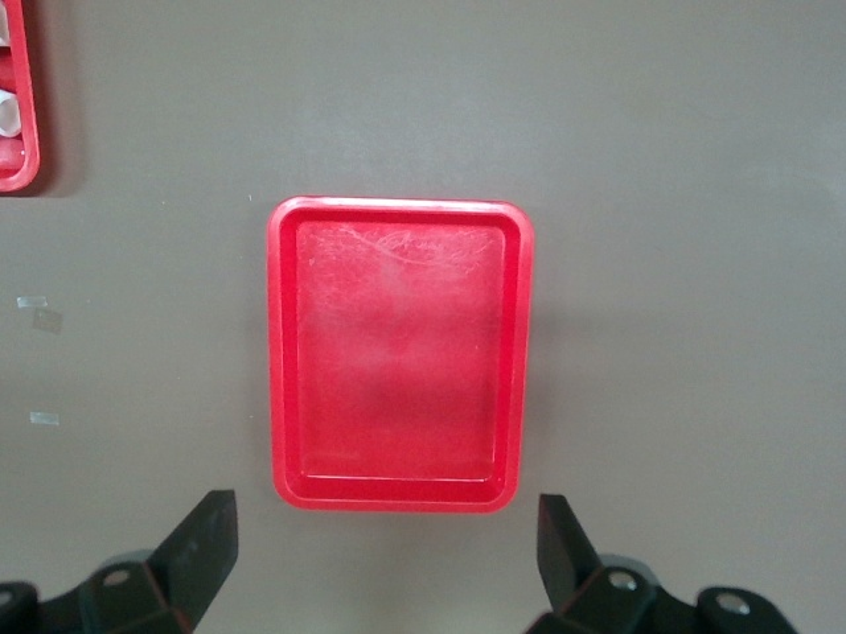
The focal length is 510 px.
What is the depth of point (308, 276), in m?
0.541
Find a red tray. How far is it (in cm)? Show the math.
Pixel: (282, 357)
Edge pixels: (394, 510), (401, 200)
Apparent span = √((401 - 394)² + (510 - 200)²) = 310 px
Physical span ≈ 33.1 cm
Depth = focal length × physical span / apparent span = 510 × 33.1 / 310 = 54.5 cm
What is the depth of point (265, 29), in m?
0.502
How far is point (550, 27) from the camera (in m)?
0.503
